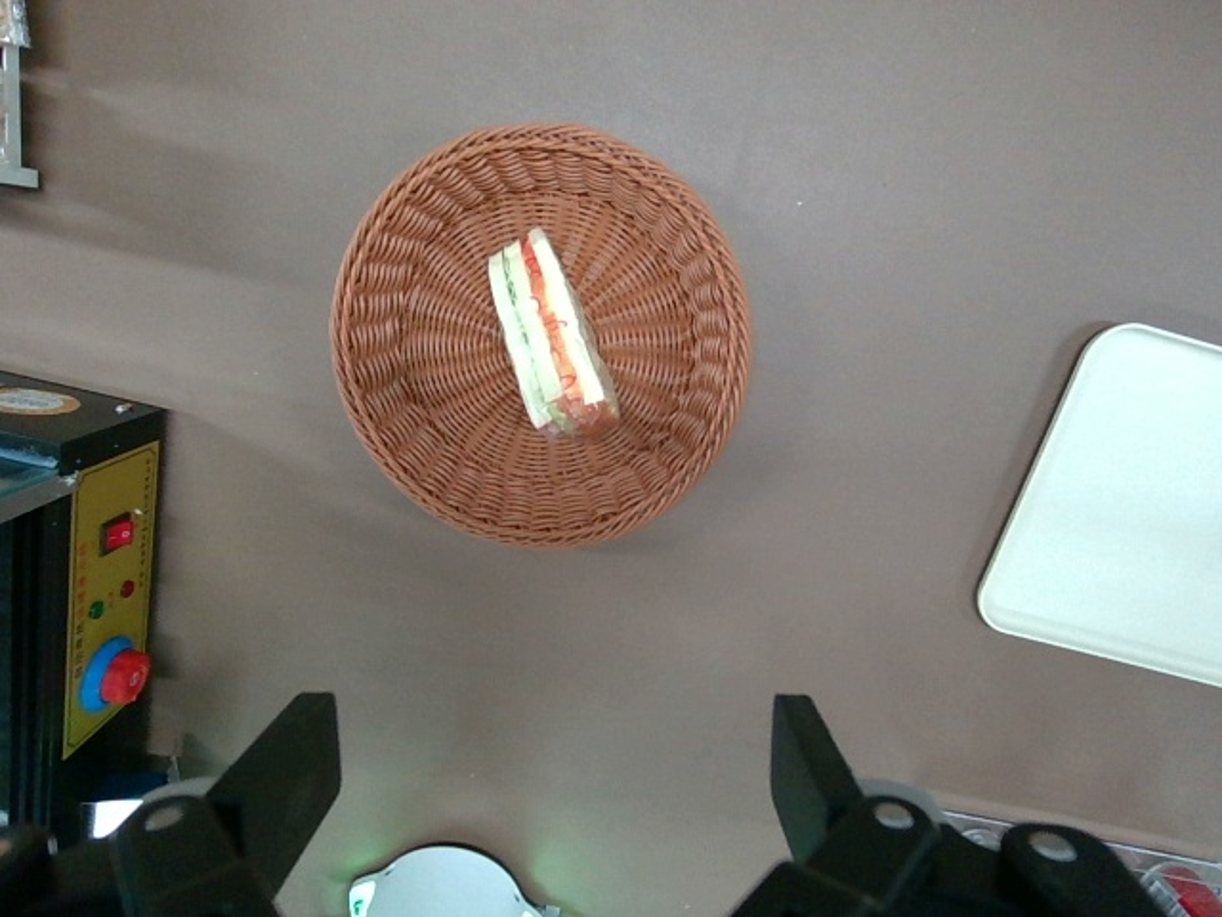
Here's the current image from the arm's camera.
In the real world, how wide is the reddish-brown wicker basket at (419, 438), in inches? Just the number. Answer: 11.5
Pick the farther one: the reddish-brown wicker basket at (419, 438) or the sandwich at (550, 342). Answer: reddish-brown wicker basket
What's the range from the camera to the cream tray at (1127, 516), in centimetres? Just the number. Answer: 60.0
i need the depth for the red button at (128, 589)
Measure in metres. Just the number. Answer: 0.585
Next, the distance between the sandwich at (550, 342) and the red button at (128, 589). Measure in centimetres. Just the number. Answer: 40.5
